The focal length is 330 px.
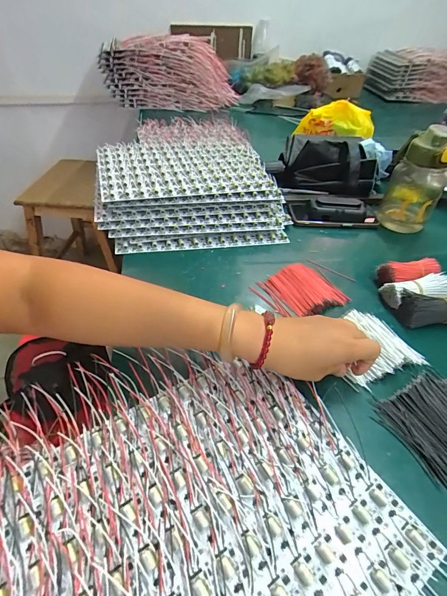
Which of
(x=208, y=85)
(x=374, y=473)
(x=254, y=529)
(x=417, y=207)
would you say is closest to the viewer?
(x=254, y=529)

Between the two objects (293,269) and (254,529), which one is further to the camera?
(293,269)

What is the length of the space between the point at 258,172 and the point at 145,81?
702 mm

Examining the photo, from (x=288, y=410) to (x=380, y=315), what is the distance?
21.3cm

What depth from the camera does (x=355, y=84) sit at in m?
1.164

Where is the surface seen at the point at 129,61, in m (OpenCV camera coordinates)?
(-0.286, -0.720, 1.015)

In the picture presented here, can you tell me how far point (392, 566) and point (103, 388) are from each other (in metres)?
0.289

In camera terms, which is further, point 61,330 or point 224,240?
point 224,240

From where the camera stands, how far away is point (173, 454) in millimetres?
300

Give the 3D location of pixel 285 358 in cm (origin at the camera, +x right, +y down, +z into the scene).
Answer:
(5.9, 5.7, 31.5)

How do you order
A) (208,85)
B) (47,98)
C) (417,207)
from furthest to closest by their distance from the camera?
(47,98)
(208,85)
(417,207)

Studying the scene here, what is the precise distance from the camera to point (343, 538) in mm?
264

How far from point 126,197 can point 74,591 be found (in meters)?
0.466

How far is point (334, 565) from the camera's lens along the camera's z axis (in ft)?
0.823

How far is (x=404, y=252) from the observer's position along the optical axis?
621 mm

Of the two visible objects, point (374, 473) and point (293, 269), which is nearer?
point (374, 473)

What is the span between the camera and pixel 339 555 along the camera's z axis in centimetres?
25.6

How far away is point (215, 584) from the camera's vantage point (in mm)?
238

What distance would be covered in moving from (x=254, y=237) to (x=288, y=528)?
420mm

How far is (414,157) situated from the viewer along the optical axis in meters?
0.544

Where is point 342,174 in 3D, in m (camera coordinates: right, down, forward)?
(0.241, -0.250, 0.673)

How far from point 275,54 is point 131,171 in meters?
0.976

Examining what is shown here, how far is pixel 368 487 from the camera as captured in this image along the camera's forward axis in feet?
0.962
